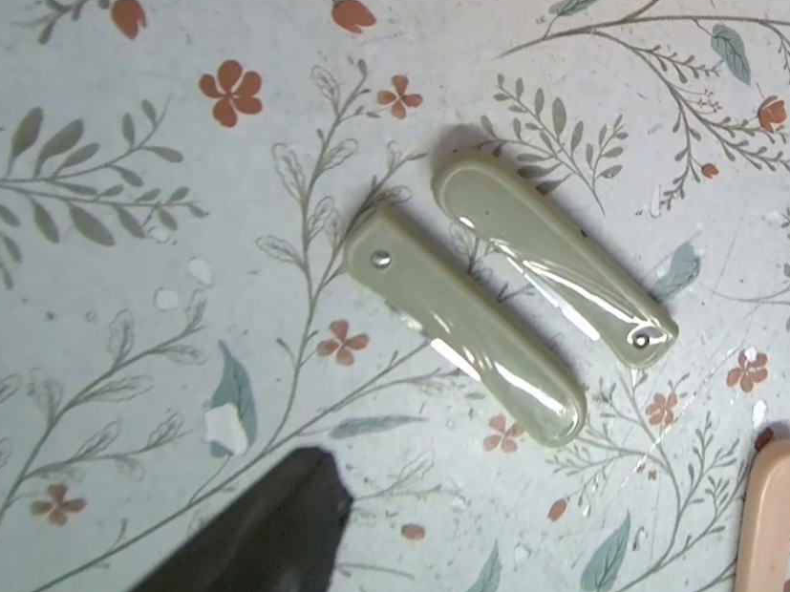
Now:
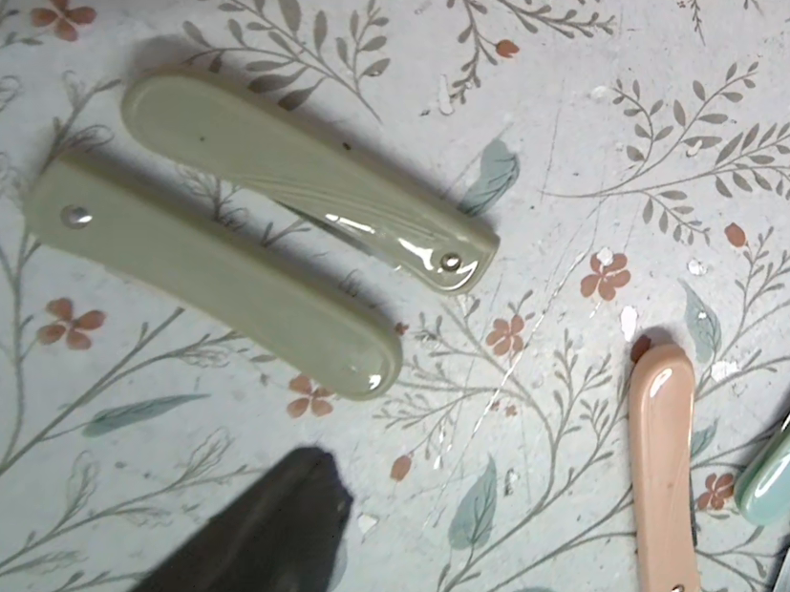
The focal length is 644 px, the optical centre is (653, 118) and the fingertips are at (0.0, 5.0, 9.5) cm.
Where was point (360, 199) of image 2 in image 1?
[585, 278]
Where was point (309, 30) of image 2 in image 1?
[569, 134]
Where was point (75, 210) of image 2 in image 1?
[381, 254]
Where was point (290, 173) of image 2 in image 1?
[541, 249]
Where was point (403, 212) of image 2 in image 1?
[614, 293]
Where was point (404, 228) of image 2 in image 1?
[612, 307]
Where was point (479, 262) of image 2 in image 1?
[663, 344]
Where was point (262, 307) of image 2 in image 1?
[492, 354]
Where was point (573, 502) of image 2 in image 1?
[685, 566]
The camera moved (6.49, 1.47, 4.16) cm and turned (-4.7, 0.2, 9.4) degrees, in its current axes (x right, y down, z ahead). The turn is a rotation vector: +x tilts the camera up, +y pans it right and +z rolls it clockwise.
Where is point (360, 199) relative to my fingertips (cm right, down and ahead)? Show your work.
Match in image 1: (585, 278)
Lens distortion: small
Without the rotation = (585, 278) rotated by (4.7, -0.2, -9.4) degrees = (606, 232)
Shift in x = 606 - 360 = 246 px
Pixels from centre = 606 - 653 = -47 px
Depth = (focal length * move right - pixels from centre * move ahead) / shift = (644 * 6.49 - (-47) * 4.16) / 246 = (4179.56 - (-195.52)) / 246 = 4375.08 / 246 = 17.8 cm
Right of the camera = (x - centre x) * depth / focal length = (360 - 653) * 17.8 / 644 = -8.1 cm
Down from the camera = (y - centre y) * depth / focal length = (199 - 118) * 17.8 / 644 = 2.2 cm
Offset = (right, down, depth) - fingertips = (-8.1, 2.2, 17.8) - (0.0, 5.0, 9.5) = (-8.1, -2.8, 8.3) cm
If I closed now, would that point be between the fingertips? no
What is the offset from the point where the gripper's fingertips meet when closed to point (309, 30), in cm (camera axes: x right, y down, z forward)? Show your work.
Match in image 1: (569, 134)
Lens distortion: small
Without the rotation = (569, 134) rotated by (4.7, -0.2, -9.4) degrees = (566, 95)
Shift in x = 566 - 309 = 257 px
Pixels from centre = 566 - 653 = -87 px
Depth = (focal length * move right - pixels from centre * move ahead) / shift = (644 * 6.49 - (-87) * 4.16) / 257 = (4179.56 - (-361.92)) / 257 = 4541.48 / 257 = 17.7 cm
Right of the camera = (x - centre x) * depth / focal length = (309 - 653) * 17.7 / 644 = -9.5 cm
Down from the camera = (y - centre y) * depth / focal length = (30 - 118) * 17.7 / 644 = -2.4 cm
Offset = (right, down, depth) - fingertips = (-9.5, -2.4, 17.7) - (0.0, 5.0, 9.5) = (-9.5, -7.4, 8.2) cm
If I closed now, would that point be between the fingertips? no
